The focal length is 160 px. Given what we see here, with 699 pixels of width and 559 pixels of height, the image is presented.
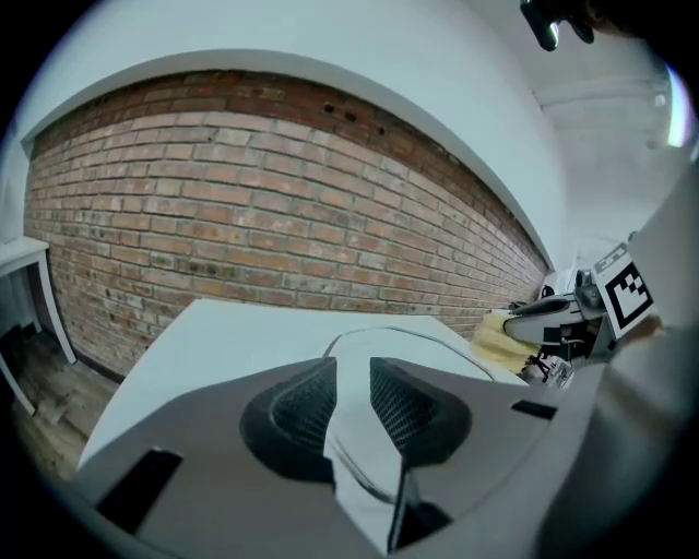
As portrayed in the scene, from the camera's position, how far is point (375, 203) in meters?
0.536

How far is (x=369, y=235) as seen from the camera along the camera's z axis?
56.3 cm

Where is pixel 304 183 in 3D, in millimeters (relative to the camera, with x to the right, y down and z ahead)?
(-143, -281, 448)

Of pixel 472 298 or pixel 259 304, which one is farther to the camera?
pixel 472 298

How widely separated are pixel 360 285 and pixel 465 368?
0.422 metres

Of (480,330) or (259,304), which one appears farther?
(259,304)

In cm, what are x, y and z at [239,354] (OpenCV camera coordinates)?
(-19.2, 13.3, 23.6)

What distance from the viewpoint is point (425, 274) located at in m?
0.698

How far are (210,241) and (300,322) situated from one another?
37.3cm

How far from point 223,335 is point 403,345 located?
40.6cm

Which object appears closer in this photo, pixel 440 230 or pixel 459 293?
pixel 440 230

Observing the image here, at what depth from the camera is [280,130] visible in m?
0.373

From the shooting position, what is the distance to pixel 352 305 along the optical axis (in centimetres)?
62.1

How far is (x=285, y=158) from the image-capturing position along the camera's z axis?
408mm

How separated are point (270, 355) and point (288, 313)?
0.520 feet

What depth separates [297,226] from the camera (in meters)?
0.480

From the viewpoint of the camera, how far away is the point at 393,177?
0.527 metres

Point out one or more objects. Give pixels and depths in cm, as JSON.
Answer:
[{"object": "sponge", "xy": [496, 339], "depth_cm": 17.5}]
